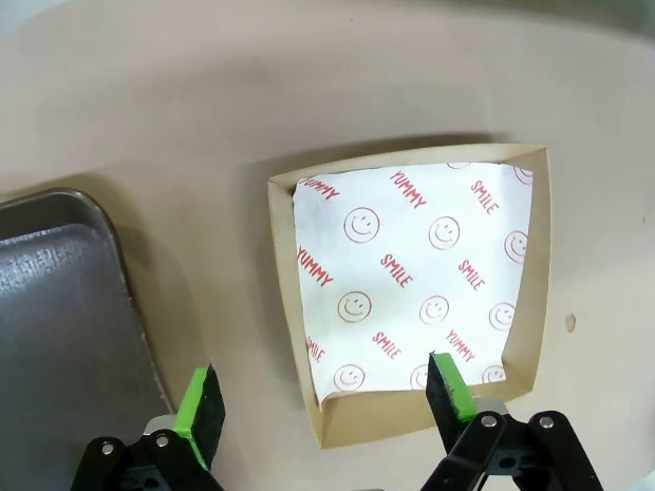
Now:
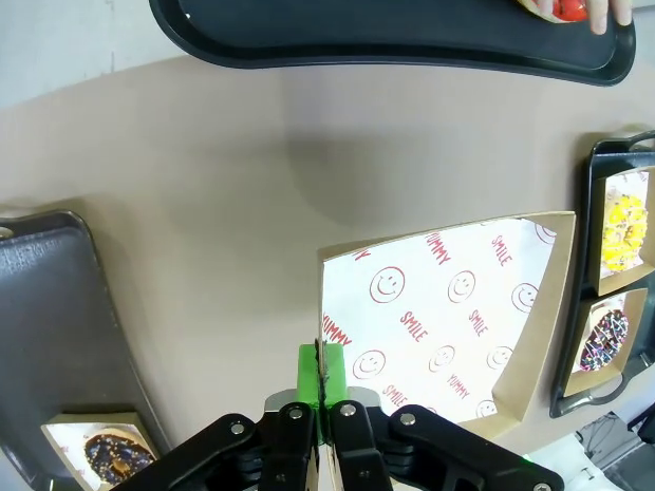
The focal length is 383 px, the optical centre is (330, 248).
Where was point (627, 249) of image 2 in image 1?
out of view
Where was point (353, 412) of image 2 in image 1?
on the gripper
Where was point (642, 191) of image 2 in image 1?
out of view
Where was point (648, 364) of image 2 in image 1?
out of view
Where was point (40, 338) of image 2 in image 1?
[39, 400]
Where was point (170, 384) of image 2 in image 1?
[249, 468]
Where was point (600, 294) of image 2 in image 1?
out of view
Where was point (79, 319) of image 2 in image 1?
[100, 377]
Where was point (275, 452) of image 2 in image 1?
on the gripper
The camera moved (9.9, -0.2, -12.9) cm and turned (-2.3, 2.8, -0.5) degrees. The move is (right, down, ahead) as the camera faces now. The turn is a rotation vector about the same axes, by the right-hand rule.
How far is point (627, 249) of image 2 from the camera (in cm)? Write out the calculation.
Match in image 1: out of view, so can't triangulate
Depth ≈ 38.1 cm
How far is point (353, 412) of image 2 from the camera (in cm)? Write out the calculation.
Match in image 1: it moves with the camera, so can't triangulate
Depth ≈ 10.3 cm
